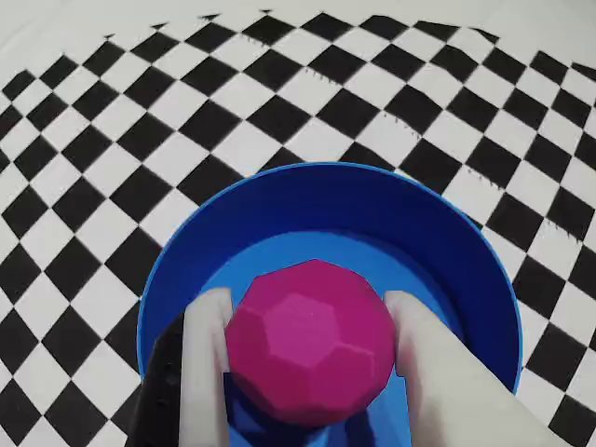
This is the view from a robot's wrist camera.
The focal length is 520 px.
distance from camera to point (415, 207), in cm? 15.2 cm.
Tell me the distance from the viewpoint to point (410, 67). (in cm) 22.3 cm.
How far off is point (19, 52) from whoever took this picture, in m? 0.226 m.
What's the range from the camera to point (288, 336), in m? 0.099 m.
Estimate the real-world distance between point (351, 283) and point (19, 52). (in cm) 24.8 cm.
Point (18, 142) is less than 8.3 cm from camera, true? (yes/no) No.
